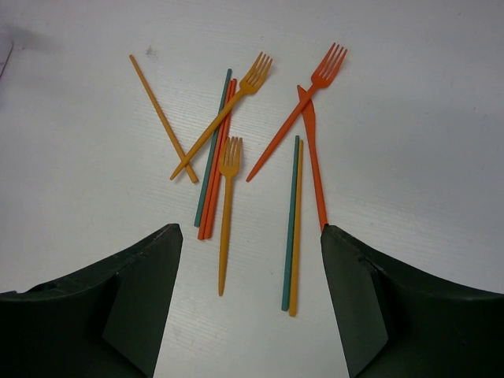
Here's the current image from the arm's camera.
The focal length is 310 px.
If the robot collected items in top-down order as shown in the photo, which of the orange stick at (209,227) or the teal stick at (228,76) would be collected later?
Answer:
the orange stick
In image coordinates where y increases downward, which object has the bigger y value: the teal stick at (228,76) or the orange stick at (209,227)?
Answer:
the orange stick
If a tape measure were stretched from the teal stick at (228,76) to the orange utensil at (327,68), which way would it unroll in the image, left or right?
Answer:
right
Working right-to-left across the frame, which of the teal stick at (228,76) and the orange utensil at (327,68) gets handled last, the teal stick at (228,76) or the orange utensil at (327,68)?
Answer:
the teal stick
